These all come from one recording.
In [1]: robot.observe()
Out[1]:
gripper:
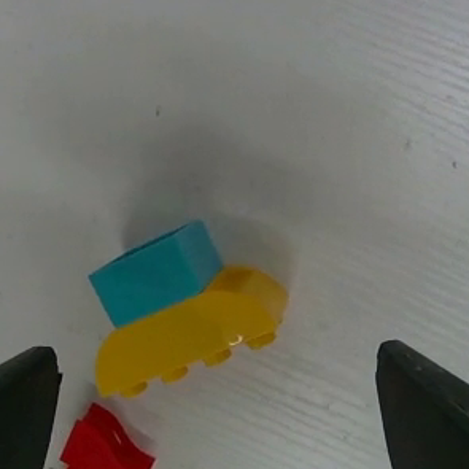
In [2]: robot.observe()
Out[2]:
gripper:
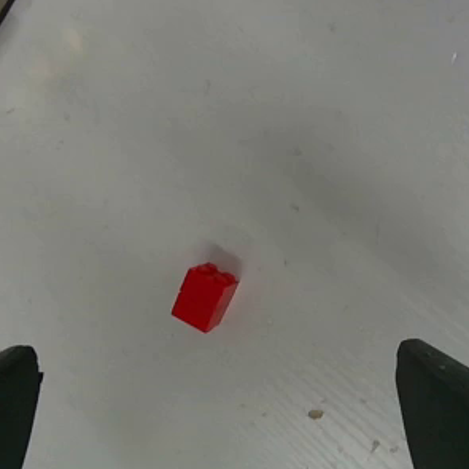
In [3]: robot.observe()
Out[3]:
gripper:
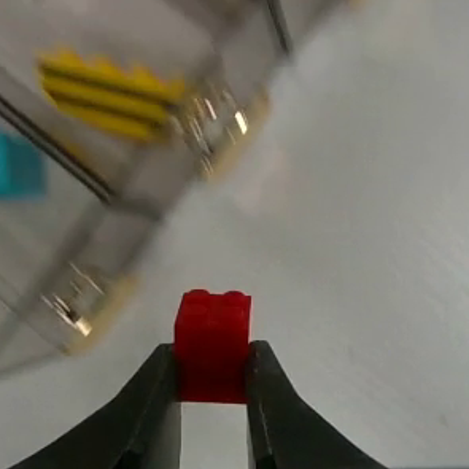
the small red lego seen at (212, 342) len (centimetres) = 2.4
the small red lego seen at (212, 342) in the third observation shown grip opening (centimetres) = 1.7
